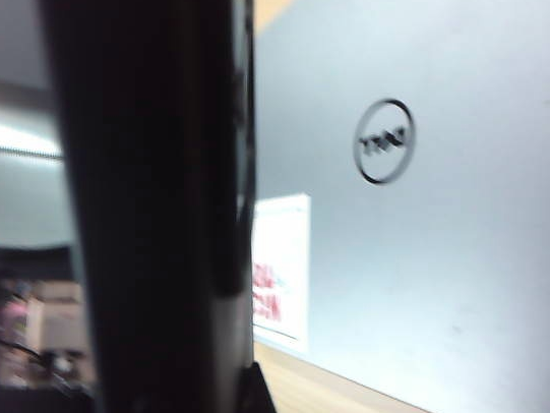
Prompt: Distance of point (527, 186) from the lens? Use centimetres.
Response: 15.6

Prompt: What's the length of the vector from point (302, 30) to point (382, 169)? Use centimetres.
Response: 12.7

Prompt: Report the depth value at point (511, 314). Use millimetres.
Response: 157

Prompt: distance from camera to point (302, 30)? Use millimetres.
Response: 296

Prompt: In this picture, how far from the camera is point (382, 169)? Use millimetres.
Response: 219

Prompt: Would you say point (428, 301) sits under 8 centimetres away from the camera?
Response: No

